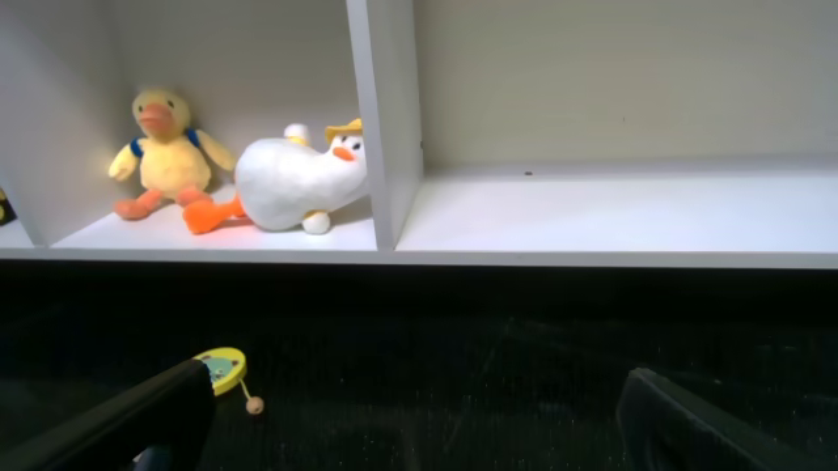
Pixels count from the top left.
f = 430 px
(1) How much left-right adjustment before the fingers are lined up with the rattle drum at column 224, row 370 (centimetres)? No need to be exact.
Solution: left by 15cm
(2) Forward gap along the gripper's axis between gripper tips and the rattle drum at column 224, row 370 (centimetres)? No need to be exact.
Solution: 17cm
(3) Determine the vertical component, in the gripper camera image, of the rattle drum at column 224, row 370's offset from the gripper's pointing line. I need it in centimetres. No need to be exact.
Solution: down by 17cm
